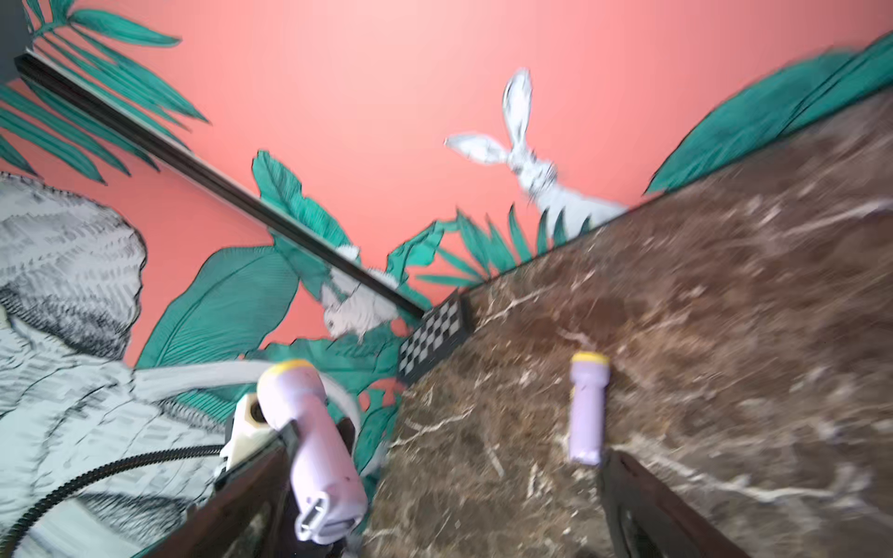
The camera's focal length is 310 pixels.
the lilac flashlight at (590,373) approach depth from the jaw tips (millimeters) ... 251
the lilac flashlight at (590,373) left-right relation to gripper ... right
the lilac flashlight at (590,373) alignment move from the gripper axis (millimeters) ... right by 187 / down by 182
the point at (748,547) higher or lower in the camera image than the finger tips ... lower
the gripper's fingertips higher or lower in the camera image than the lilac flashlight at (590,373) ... lower
